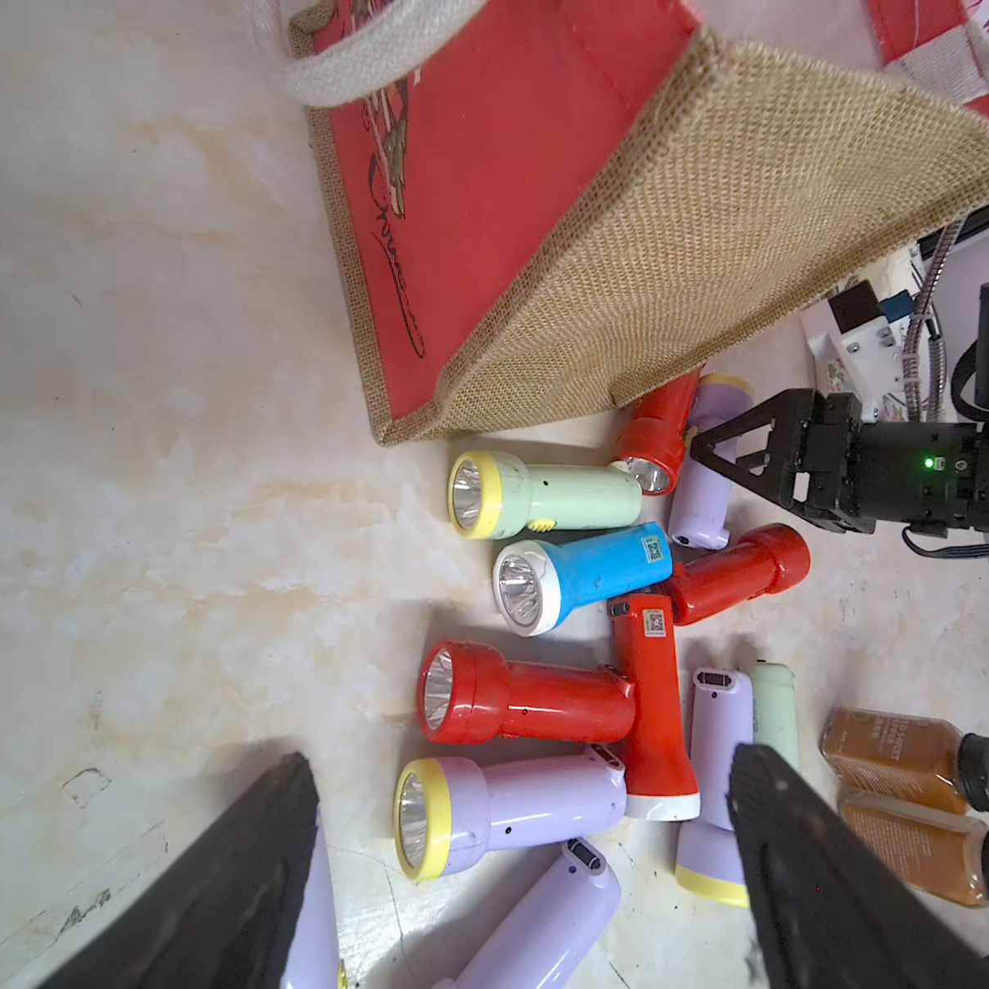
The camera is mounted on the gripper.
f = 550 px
Pushing the red flashlight at (761, 564) over toward the lilac flashlight at (531, 956): right or left, camera view? Answer: Left.
Someone named the side of the lilac flashlight at (531, 956) that the red flashlight at (761, 564) is on and got it right. Which side did they name, left or right? Answer: Right.
If y counts upward from the bottom of the image, does max(y of the red flashlight at (761, 564), y of the lilac flashlight at (531, 956)) equal the y of the red flashlight at (761, 564)? Answer: Yes.
